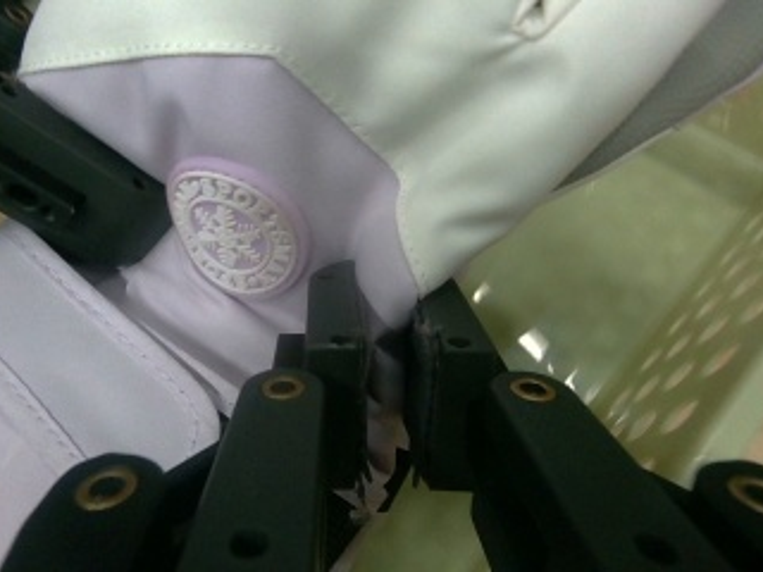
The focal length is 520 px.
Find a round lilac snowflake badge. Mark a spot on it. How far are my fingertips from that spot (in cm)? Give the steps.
Where the fingertips would meet: pixel (366, 315), depth: about 11.2 cm
Round lilac snowflake badge: pixel (244, 270), depth: about 9.5 cm
Ahead = object depth - fingertip depth = 9.5 - 11.2 = -1.7 cm
Right of the fingertips: about -2.4 cm
Down from the fingertips: about -0.9 cm
Distance = sqrt(ahead^2 + right^2 + down^2) = sqrt((-1.7)^2 + (-2.4)^2 + (-0.9)^2) = 3.1 cm
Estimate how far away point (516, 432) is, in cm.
6.2
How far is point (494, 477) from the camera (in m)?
0.07
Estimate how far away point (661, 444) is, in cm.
10.0
